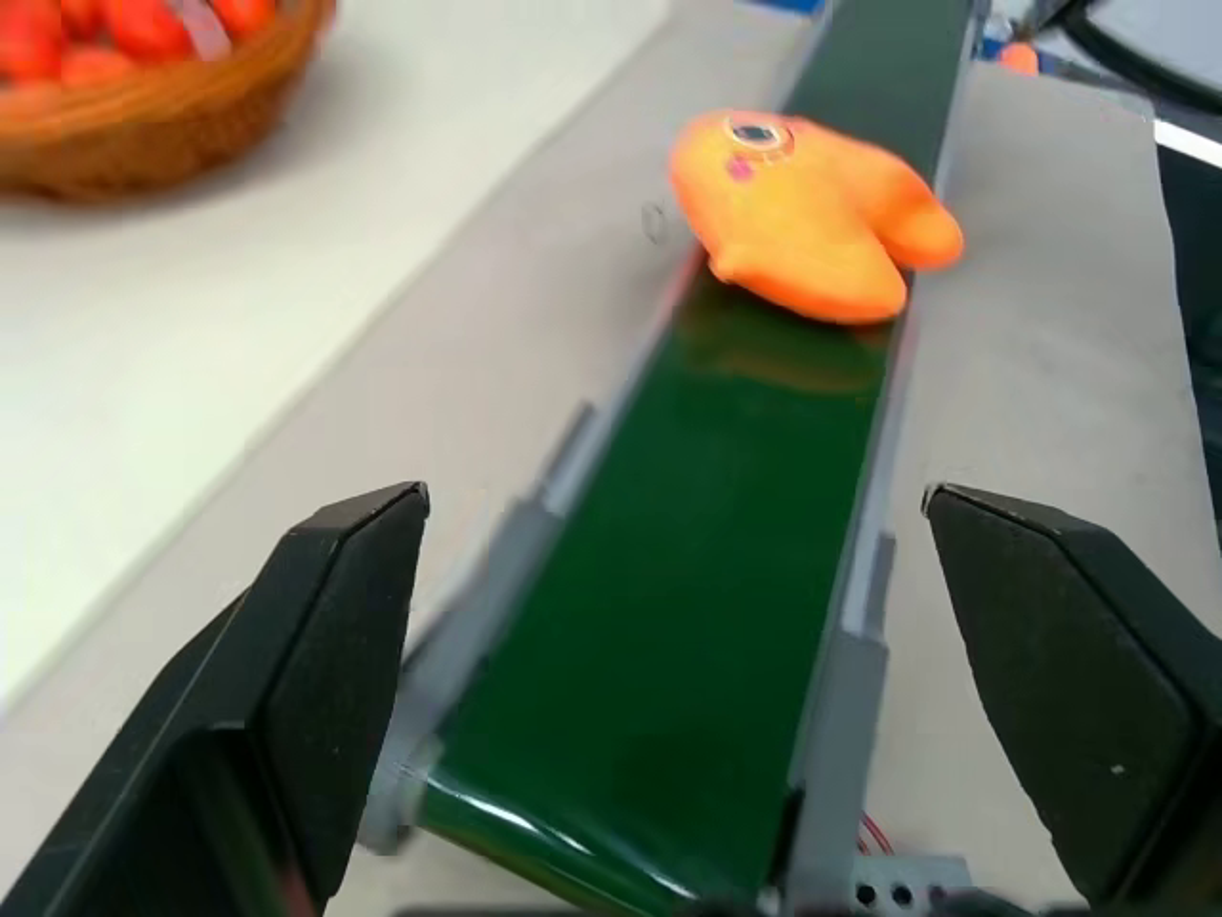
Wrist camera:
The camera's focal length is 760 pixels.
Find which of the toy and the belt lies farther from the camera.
the toy
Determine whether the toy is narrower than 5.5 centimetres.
nope
